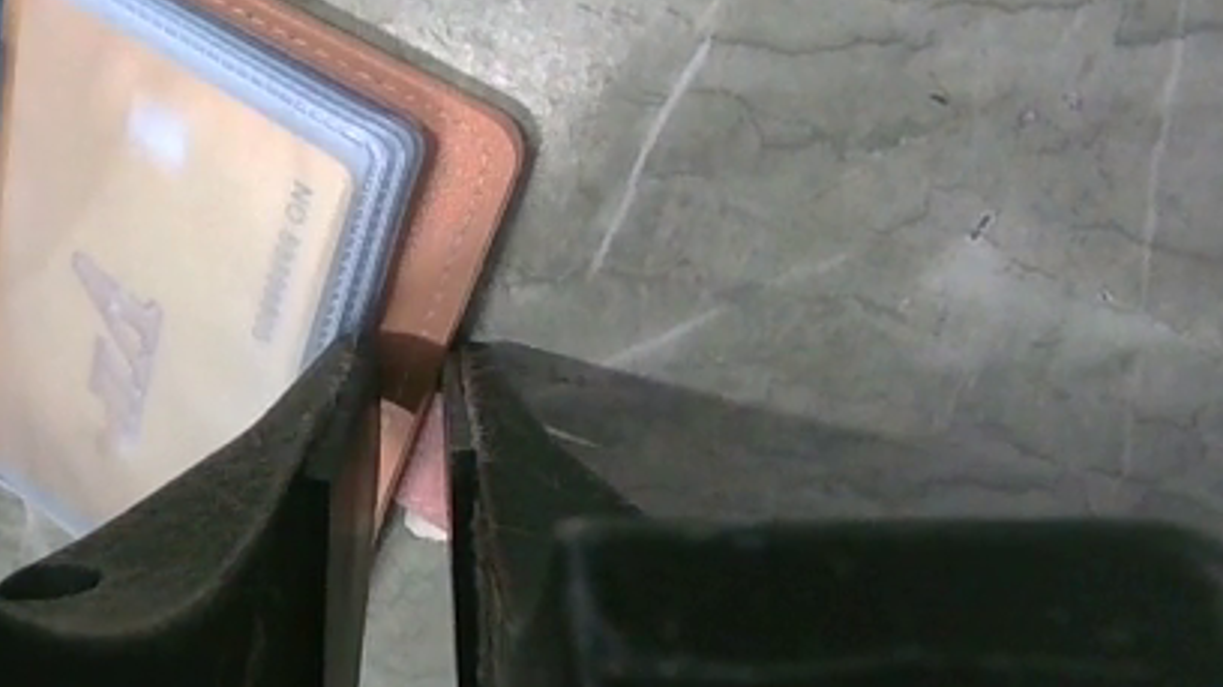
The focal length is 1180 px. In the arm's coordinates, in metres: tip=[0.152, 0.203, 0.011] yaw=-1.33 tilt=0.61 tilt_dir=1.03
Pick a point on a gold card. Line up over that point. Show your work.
Gold card: pixel (166, 226)
Where the gripper would land: (432, 352)
Gap right in the picture ≈ -0.035 m
Gap up in the picture ≈ 0.013 m
Picture right, in the arm's axes = (cos(yaw), sin(yaw)) = (cos(-1.33), sin(-1.33)) = (0.238, -0.971)
Picture up, in the arm's axes = (-sin(yaw), cos(yaw)) = (0.971, 0.238)
Move = gap right × picture right + gap up × picture up = -0.035 × (0.238, -0.971) + 0.013 × (0.971, 0.238) = (0.004, 0.037) m
New position = tip + move = (0.152, 0.203) + (0.004, 0.037) = (0.156, 0.240) m
Distance to move = √(0.004² + 0.037²) = 0.037 m
Already lined up (within 0.02 m)? 0.037 ≥ 0.02, so no
